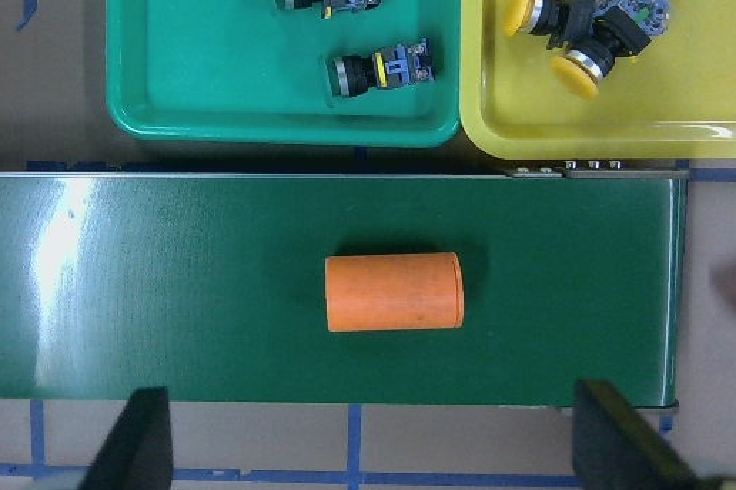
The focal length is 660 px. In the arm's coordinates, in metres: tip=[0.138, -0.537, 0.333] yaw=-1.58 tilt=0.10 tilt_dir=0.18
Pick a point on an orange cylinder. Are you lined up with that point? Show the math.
Orange cylinder: at (377, 291)
Spot straight below the gripper: (346, 242)
Error right in the picture: about 0.017 m
Error up in the picture: about -0.027 m
Picture right, in the arm's axes = (cos(yaw), sin(yaw)) = (cos(-1.58), sin(-1.58)) = (-0.009, -1.000)
Picture up, in the arm's axes = (-sin(yaw), cos(yaw)) = (1.000, -0.009)
Move = error right * picture right + error up * picture up = 0.017 * (-0.009, -1.000) + (-0.027) * (1.000, -0.009) = (-0.027, -0.017) m
Goal = tip + move = (0.138, -0.537) + (-0.027, -0.017) = (0.111, -0.554) m
Distance to move = sqrt((-0.027)^2 + (-0.017)^2) = 0.032 m
Lined up (within 0.02 m)? 0.032 >= 0.02, so no
